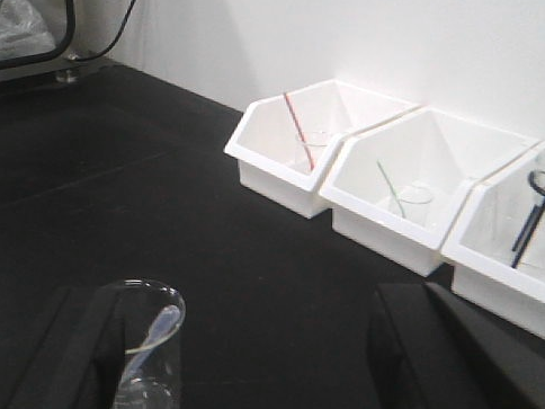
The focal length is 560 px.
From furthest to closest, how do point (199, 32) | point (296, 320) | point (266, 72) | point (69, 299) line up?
point (199, 32), point (266, 72), point (296, 320), point (69, 299)

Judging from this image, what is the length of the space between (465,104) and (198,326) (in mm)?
454

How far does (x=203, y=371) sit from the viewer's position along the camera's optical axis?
47.7cm

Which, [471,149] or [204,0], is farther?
[204,0]

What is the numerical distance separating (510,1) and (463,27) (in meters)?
0.062

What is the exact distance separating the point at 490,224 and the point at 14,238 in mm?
526

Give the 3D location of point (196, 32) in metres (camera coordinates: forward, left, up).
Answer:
(1.038, 0.145, 0.330)

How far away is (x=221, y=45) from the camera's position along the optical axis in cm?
100.4

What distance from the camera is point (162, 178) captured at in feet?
2.547

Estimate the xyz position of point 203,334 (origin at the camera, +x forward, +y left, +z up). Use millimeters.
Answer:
(515, 64, -119)

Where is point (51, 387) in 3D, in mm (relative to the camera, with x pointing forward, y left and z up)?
(82, 32, -27)

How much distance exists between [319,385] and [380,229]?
0.687 ft

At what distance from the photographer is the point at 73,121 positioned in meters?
0.945

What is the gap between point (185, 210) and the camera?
70.4cm

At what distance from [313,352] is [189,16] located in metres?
0.749

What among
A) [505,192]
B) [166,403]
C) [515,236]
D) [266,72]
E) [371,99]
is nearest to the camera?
[166,403]

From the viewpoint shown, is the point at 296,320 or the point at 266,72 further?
the point at 266,72

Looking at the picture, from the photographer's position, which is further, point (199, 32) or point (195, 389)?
point (199, 32)

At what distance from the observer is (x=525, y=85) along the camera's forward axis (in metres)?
0.673

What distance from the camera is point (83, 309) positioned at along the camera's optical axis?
10.3 centimetres

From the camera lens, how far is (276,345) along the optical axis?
0.509 meters

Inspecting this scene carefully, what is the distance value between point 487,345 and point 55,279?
0.546m

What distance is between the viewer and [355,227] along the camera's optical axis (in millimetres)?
652
